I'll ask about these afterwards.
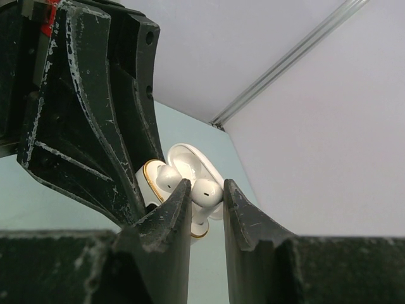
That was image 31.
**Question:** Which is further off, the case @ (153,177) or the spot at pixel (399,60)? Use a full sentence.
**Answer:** Out of the case @ (153,177) and the spot at pixel (399,60), the one further from the camera is the spot at pixel (399,60).

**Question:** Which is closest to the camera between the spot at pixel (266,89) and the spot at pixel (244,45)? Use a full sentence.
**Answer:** The spot at pixel (266,89) and the spot at pixel (244,45) differ in depth, and the closer of them is the spot at pixel (244,45).

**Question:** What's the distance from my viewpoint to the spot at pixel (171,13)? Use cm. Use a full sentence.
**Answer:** The estimated depth of the spot at pixel (171,13) from the camera is 67.0 cm.

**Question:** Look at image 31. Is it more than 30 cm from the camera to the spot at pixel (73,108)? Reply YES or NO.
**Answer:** NO

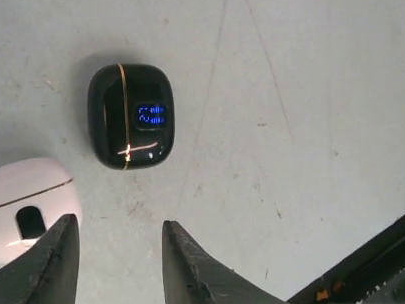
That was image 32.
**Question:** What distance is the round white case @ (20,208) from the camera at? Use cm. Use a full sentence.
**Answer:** The range from the camera to the round white case @ (20,208) is 18.1 cm.

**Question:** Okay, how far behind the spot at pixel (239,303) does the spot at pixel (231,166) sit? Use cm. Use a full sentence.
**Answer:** Relative to the spot at pixel (239,303), the spot at pixel (231,166) is further back by 18.5 cm.

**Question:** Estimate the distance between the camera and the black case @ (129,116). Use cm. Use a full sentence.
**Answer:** The image puts the black case @ (129,116) at a depth of 20.8 cm.

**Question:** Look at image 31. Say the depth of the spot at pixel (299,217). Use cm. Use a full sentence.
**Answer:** Seen from the camera, the spot at pixel (299,217) lies at a depth of 75.6 cm.

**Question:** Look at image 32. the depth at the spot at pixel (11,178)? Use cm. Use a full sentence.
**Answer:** The distance between the lens and the spot at pixel (11,178) is 18.1 cm.

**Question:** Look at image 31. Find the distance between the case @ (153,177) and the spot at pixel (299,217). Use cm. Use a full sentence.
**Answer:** The distance from the case @ (153,177) to the spot at pixel (299,217) is 69.5 cm.

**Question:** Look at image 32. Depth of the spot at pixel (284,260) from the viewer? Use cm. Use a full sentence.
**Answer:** The spot at pixel (284,260) has a depth from the camera of 29.0 cm.

